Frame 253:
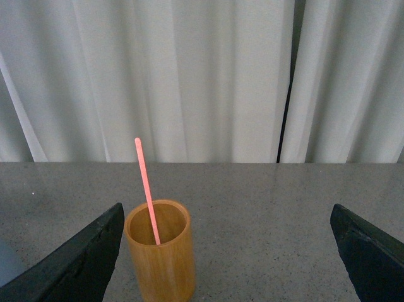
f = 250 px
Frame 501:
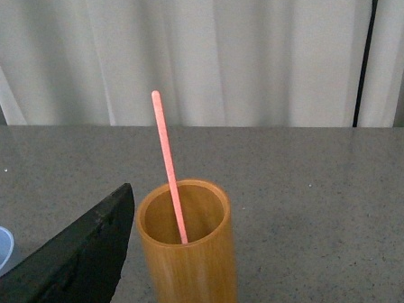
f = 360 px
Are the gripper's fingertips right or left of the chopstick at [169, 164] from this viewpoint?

right

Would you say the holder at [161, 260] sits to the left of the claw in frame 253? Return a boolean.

true

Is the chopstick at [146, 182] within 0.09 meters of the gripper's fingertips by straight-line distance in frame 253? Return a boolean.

false

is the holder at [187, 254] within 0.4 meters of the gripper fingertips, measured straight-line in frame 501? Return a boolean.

true

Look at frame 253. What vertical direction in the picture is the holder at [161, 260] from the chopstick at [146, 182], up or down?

down

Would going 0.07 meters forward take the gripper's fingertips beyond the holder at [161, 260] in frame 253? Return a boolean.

false

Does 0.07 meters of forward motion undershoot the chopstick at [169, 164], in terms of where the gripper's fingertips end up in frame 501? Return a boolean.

true

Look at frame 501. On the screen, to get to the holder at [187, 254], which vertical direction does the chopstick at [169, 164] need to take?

down

